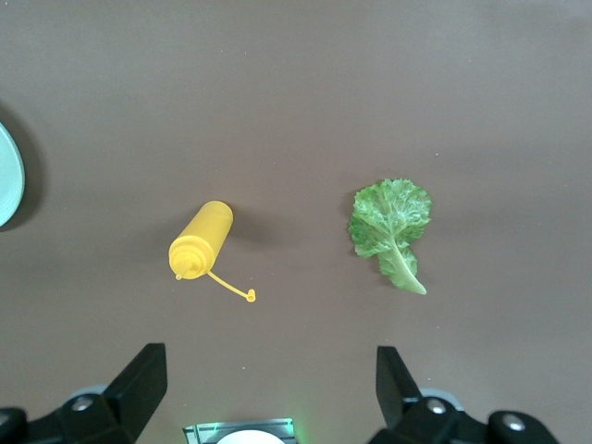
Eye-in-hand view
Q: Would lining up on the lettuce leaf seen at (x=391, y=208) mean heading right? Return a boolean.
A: true
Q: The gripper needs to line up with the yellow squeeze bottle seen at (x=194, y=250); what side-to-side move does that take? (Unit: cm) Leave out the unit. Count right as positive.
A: -9.1
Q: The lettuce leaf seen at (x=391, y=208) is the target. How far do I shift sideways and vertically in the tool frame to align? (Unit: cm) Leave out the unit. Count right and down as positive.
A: 14.1, -4.2
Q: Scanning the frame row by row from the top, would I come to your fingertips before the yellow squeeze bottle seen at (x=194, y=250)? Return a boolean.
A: false
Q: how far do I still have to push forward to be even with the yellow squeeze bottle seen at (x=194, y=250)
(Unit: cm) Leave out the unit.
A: 19.9
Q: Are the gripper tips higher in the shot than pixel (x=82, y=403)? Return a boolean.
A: true
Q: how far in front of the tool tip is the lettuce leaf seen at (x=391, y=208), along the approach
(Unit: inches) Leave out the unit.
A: 13.0
